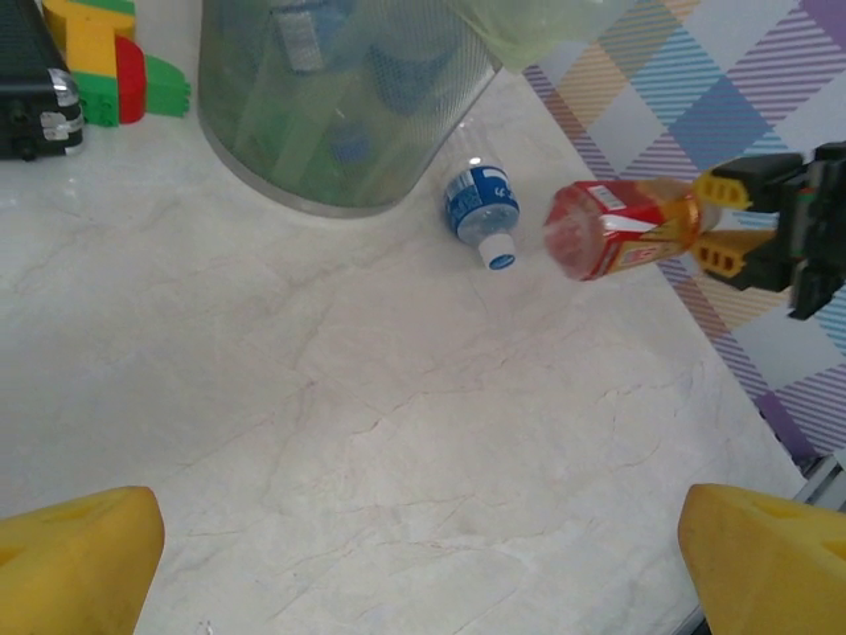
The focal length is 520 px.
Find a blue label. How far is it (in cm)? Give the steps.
Location: (476, 189)
Edges: (446, 206), (508, 185)
Size in the image = sqrt((508 - 446)^2 + (206 - 185)^2) = 65 px
True size: about 6.1 cm
Depth = focal length * true size / size in the image = 520 * 6.1 / 65 = 48.8 cm
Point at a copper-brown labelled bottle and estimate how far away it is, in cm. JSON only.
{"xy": [615, 228], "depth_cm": 32.2}
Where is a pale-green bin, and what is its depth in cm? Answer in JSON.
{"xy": [331, 132], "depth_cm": 36.9}
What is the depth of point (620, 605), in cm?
38.8
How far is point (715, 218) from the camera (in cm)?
37.3
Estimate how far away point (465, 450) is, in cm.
39.5
